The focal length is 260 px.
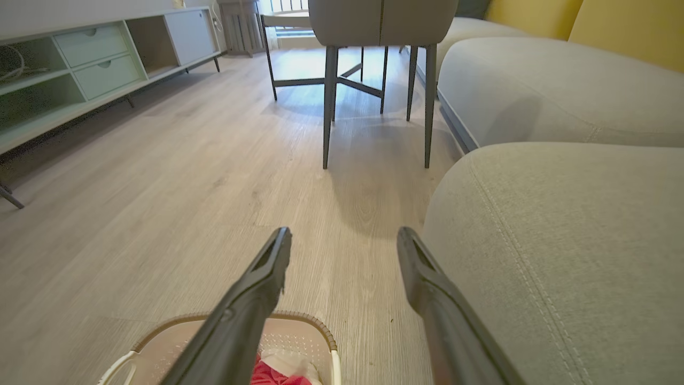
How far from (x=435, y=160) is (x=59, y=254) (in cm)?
124.4

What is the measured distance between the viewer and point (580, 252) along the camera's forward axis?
222 millimetres

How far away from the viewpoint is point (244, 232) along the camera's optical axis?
75.9 cm

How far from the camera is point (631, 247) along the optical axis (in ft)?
0.68

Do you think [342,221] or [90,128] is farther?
[90,128]

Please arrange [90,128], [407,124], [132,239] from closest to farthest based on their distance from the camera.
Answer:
[132,239] → [407,124] → [90,128]

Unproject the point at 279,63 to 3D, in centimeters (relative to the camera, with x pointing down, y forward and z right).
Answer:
(-118.1, 245.9, -57.1)

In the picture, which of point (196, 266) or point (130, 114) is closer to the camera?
point (196, 266)

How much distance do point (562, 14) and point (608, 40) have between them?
0.36m

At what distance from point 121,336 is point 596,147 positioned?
899mm

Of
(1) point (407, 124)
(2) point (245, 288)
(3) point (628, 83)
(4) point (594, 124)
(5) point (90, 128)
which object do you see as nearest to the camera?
(2) point (245, 288)

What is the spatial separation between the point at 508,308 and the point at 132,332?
680 mm

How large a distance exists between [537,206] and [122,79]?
6.427ft

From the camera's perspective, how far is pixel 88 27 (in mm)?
1236

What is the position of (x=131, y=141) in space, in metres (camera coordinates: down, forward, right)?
(-0.243, 1.315, -1.056)

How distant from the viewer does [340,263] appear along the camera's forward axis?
65.2cm

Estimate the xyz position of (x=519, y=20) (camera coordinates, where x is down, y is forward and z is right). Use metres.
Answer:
(-1.073, 1.630, 1.126)

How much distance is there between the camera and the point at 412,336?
19.92 inches

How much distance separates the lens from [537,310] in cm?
21.4

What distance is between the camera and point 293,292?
59.6 centimetres

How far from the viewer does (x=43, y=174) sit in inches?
43.61

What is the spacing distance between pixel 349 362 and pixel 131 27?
2.35 meters
